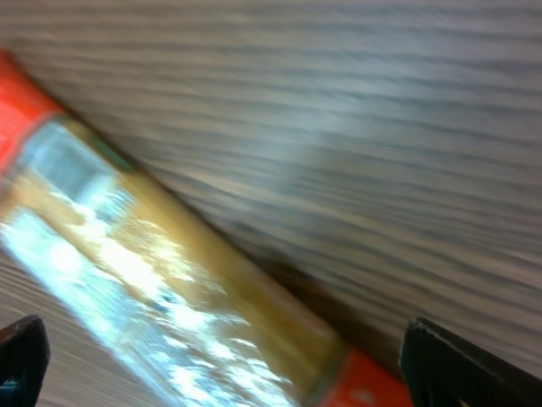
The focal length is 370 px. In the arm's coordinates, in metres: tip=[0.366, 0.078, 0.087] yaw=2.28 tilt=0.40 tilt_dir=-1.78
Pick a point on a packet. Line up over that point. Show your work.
Packet: at (197, 321)
Spot straight below the gripper: (270, 249)
Offset right in the image ≈ -0.028 m
Offset up in the image ≈ -0.027 m
Image right, in the arm's axes = (cos(yaw), sin(yaw)) = (cos(2.28), sin(2.28)) = (-0.651, 0.759)
Image up, in the arm's axes = (-sin(yaw), cos(yaw)) = (-0.759, -0.651)
Move = offset right × image right + offset up × image up = -0.028 × (-0.651, 0.759) + (-0.027) × (-0.759, -0.651) = (0.039, -0.004) m
Target = tip + move = (0.366, 0.078) + (0.039, -0.004) = (0.405, 0.074) m
Distance to move = √(0.039² + (-0.004)²) = 0.039 m
Lined up already (within 0.02 m)? 0.039 ≥ 0.02, so no
